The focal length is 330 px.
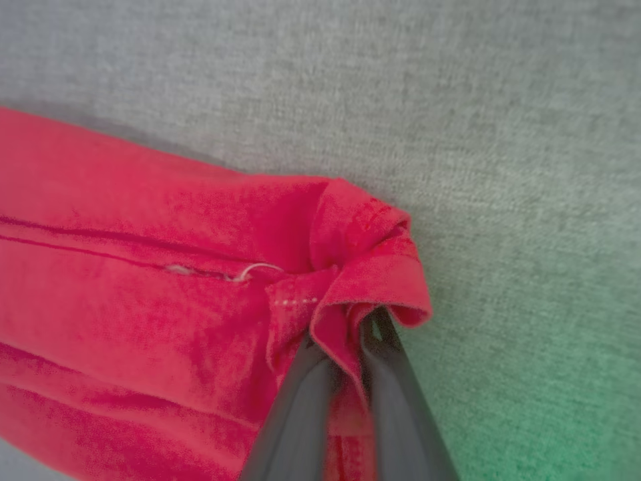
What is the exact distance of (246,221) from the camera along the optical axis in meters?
0.092

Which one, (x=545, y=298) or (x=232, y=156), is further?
(x=232, y=156)

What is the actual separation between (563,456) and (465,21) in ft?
0.358

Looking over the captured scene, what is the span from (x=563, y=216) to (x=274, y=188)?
70mm

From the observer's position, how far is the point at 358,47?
8.3 centimetres

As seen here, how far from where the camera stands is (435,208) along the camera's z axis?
80 millimetres

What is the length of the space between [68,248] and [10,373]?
5.5cm

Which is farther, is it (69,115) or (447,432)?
(69,115)

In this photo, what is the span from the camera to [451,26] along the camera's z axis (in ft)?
0.248

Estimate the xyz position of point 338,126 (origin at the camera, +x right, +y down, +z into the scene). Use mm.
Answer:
(5, -30, 86)

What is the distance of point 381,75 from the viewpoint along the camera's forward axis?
81 millimetres

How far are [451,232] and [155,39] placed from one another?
0.104m

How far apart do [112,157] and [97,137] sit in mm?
12

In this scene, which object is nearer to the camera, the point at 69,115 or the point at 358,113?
the point at 358,113

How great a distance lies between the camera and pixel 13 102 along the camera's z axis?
4.96 inches

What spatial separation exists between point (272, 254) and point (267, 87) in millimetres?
46

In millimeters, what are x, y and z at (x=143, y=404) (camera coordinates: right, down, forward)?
(-57, 53, 111)

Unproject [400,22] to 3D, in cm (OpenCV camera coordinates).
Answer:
(2.0, -5.4, 7.9)

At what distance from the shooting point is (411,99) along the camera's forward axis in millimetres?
79

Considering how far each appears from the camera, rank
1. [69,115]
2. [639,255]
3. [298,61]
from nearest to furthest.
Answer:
[639,255] < [298,61] < [69,115]

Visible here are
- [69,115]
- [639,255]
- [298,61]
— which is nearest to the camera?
[639,255]

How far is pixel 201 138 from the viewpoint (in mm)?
99

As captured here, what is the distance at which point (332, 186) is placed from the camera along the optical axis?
0.275 feet
